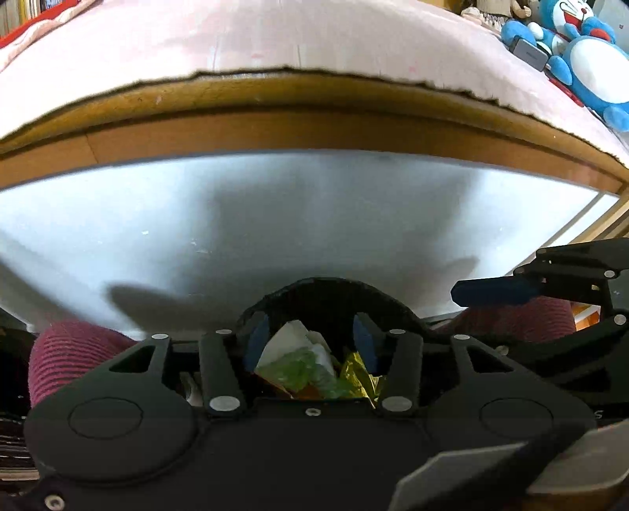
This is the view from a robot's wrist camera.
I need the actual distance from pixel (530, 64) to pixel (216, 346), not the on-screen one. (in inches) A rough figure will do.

Looks like 23 in.

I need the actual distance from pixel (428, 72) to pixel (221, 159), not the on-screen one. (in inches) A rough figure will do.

Looks like 7 in.

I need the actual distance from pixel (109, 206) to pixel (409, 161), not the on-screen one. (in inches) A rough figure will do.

Looks like 12 in.

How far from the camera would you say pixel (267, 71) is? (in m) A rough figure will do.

Maybe 0.14 m.

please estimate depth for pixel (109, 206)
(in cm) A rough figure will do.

That's 25 cm.

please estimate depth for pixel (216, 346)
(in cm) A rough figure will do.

9 cm or so.

